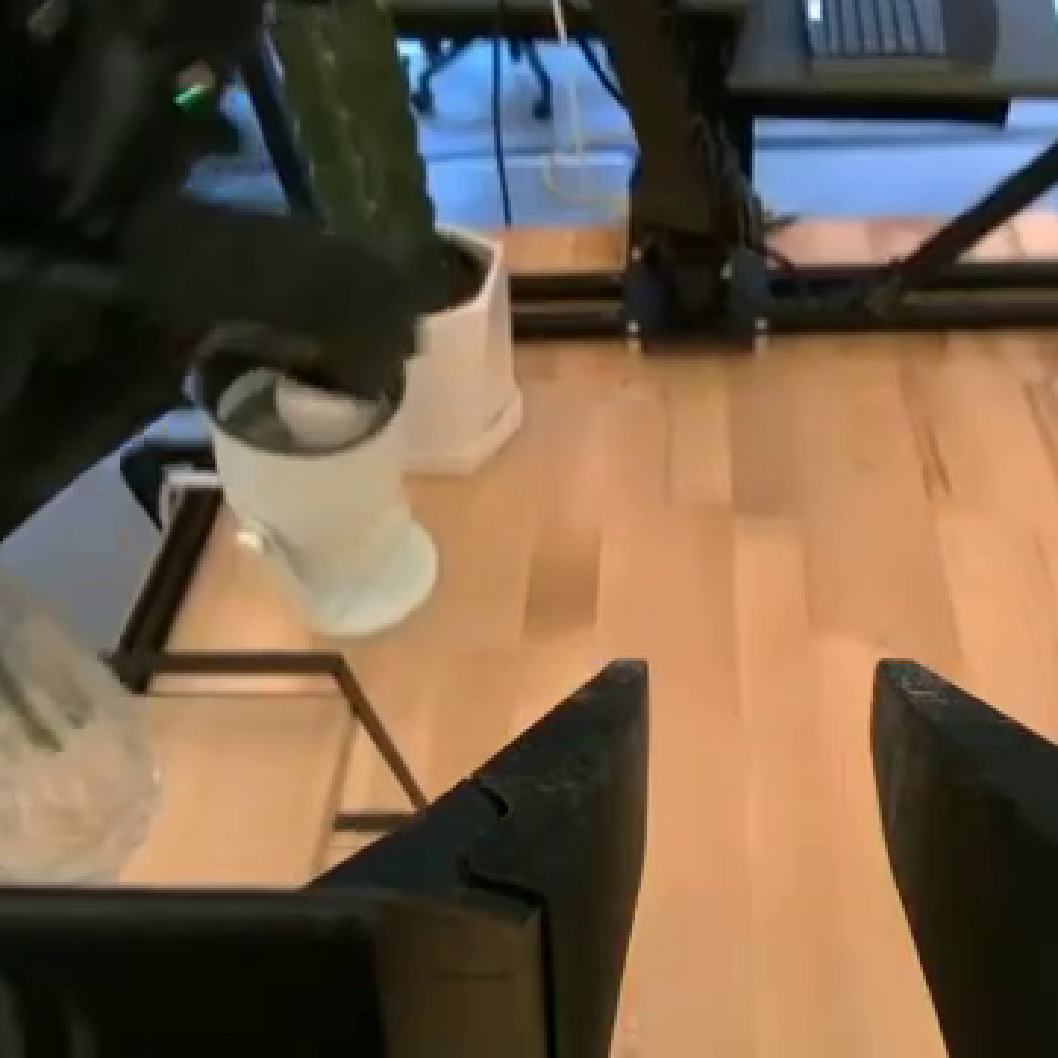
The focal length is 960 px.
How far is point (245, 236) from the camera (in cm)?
20.8
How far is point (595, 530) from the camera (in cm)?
69.1
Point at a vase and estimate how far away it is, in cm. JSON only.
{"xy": [1, 724], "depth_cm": 23.7}
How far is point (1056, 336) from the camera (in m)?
0.81
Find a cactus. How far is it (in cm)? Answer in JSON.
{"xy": [354, 92], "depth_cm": 52.9}
